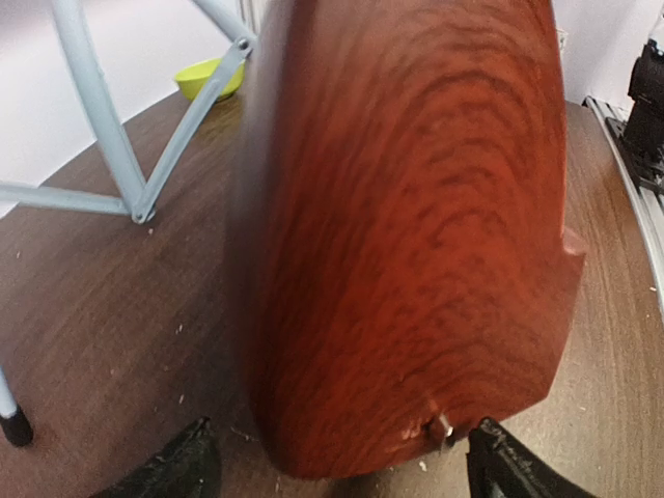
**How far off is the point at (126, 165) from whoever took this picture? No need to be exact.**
20 centimeters

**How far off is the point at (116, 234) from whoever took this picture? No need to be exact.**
27 centimeters

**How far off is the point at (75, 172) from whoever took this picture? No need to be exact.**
37 centimeters

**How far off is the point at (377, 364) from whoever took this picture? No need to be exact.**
7 centimeters

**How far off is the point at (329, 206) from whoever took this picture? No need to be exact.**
6 centimeters

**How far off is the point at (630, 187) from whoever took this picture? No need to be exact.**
29 centimeters

